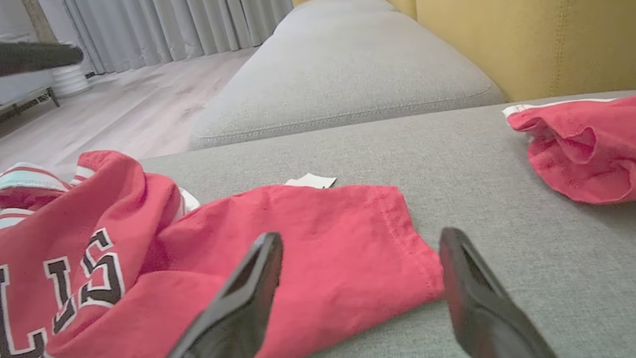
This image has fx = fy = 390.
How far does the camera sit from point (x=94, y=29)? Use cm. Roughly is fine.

Roughly 370 cm.

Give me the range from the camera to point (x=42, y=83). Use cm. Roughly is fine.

The depth is 279 cm.

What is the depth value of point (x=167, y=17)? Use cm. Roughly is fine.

The camera is 364 cm from point (x=167, y=17).

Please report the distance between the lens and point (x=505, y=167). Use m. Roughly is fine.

0.29 m.

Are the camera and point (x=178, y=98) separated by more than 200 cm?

Yes

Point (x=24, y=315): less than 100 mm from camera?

No

